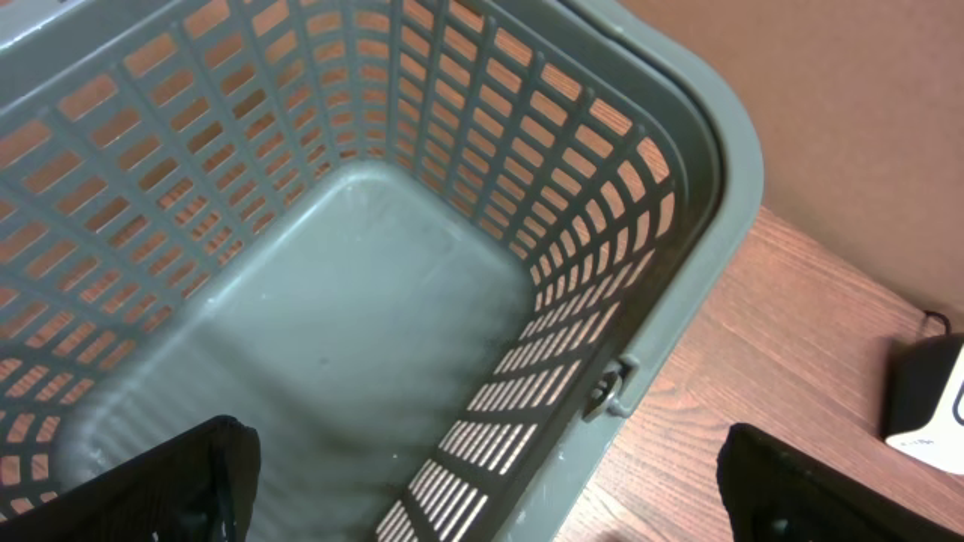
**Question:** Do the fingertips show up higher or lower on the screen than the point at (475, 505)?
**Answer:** higher

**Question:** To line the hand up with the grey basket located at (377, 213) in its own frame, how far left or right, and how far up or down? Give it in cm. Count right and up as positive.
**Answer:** [-10.1, -8.2]

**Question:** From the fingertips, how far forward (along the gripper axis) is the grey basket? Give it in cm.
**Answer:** 37.1

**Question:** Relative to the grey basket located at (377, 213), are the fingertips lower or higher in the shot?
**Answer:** lower

